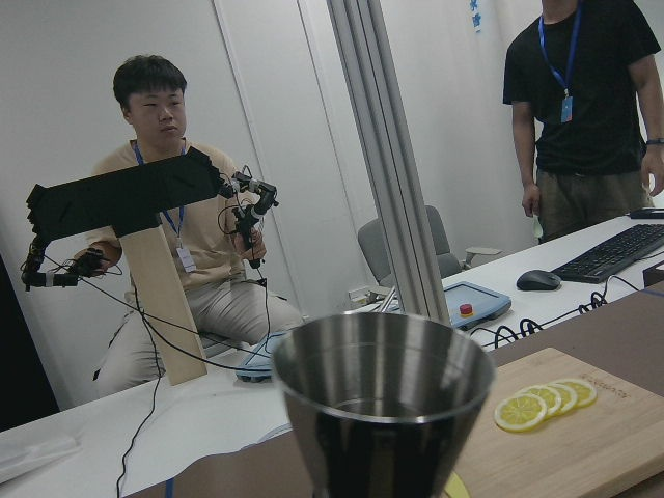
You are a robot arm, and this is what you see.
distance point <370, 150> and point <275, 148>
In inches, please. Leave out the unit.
79
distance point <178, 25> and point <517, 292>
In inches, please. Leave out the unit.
80
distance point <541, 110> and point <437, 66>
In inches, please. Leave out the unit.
44
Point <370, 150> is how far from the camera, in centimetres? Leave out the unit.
63
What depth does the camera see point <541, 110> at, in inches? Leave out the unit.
73
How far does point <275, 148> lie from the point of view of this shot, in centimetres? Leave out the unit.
255
